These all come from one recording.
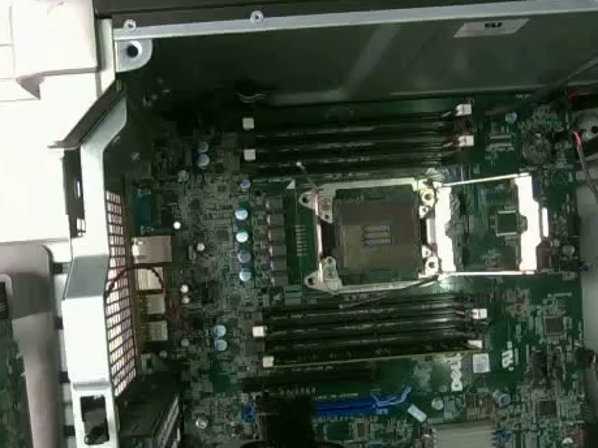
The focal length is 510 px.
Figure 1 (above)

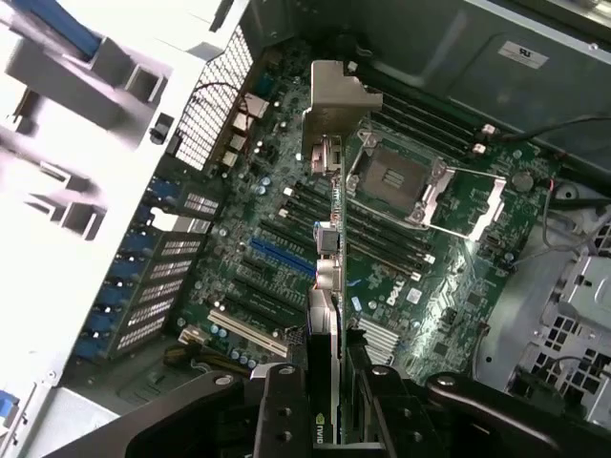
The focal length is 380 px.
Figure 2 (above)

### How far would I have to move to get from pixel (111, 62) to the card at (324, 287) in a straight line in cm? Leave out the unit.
36.0

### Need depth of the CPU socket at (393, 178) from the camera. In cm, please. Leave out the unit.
37.0

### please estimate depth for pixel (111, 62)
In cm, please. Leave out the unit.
37.8

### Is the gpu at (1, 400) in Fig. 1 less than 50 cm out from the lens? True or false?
true

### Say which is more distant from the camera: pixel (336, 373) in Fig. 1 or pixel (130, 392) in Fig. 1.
pixel (336, 373) in Fig. 1

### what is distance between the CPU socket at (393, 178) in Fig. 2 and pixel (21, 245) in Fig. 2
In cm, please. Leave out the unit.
40.1

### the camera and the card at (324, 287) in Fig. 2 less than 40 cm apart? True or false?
true

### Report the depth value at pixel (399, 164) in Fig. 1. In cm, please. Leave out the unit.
36.1

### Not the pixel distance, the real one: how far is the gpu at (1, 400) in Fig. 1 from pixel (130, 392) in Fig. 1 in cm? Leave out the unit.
8.8

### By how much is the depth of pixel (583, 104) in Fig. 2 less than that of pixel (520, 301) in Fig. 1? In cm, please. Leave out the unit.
8.7

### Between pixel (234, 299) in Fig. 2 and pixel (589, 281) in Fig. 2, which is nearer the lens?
pixel (589, 281) in Fig. 2

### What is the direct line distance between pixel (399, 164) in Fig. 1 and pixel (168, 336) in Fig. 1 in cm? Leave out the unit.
19.6

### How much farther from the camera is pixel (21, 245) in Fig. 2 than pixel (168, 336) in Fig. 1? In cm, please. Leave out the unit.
6.6

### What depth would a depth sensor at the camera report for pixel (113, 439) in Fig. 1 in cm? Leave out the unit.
19.2

